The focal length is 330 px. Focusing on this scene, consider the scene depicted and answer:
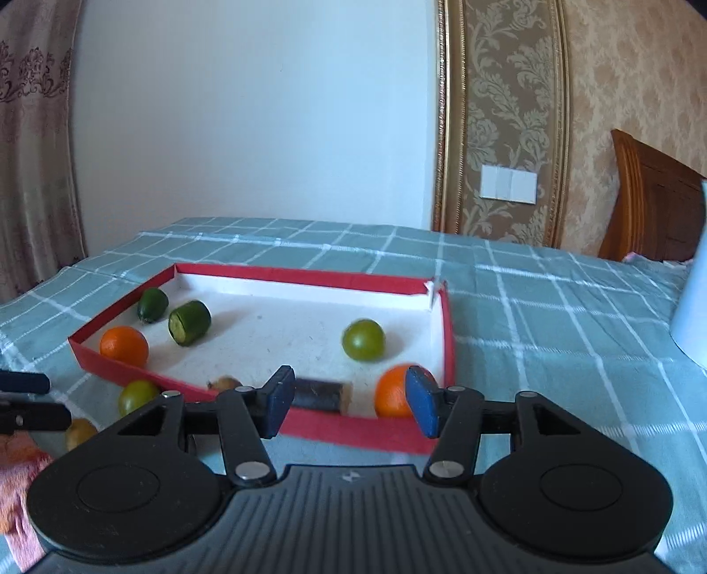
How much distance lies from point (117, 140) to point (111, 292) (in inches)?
31.57

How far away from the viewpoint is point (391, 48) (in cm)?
72.1

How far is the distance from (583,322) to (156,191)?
1.12 m

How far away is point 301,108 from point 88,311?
29.18 inches

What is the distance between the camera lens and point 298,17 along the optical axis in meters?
0.68

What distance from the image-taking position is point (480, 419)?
77mm

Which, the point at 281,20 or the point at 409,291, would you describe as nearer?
the point at 409,291

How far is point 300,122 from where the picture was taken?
817 millimetres

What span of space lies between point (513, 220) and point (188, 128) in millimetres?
984

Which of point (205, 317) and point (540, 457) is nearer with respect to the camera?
point (540, 457)

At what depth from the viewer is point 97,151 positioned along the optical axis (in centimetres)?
81.5

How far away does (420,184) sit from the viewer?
0.89 metres

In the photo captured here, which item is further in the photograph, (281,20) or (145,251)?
(281,20)

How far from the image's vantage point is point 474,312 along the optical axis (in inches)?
13.53

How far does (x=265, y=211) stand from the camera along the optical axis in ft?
3.04

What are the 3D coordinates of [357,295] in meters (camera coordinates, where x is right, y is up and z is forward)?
(0.006, 0.000, 0.345)

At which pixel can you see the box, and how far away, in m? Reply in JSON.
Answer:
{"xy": [446, 336], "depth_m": 0.248}

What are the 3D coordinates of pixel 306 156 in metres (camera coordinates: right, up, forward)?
(-0.123, 0.385, 0.857)
